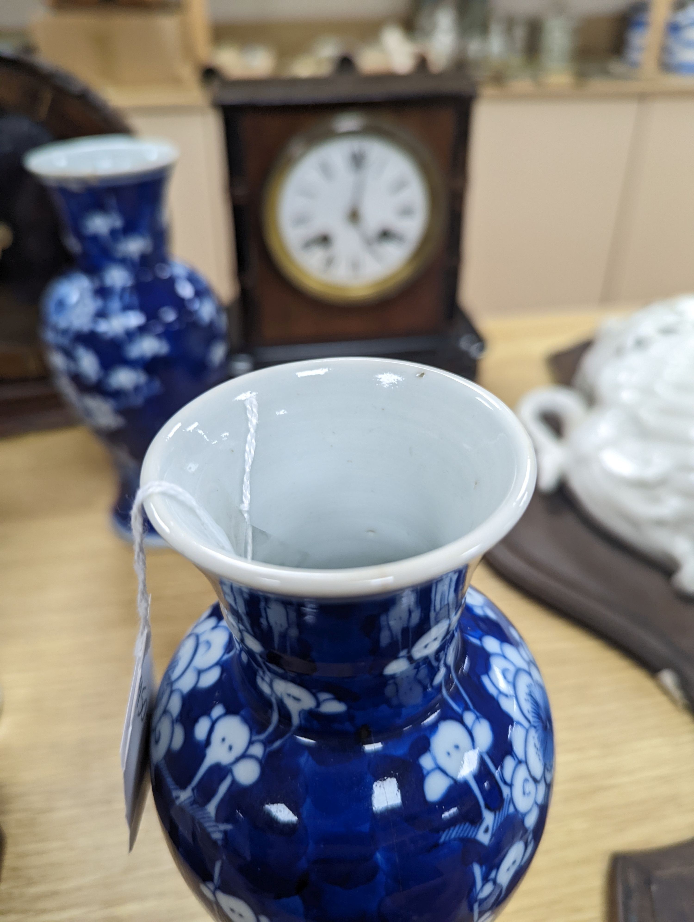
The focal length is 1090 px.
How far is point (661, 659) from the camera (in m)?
0.65
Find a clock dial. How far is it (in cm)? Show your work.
Position in the image: (350, 217)
Endpoints: (297, 283), (405, 147)
Apparent size = sqrt((405 - 297)^2 + (283 - 147)^2) = 174 px
True size ≈ 13.5 cm
Depth = focal length * true size / apparent size = 1090 * 13.5 / 174 = 84.6 cm
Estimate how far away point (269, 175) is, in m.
0.82
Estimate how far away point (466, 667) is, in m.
0.47
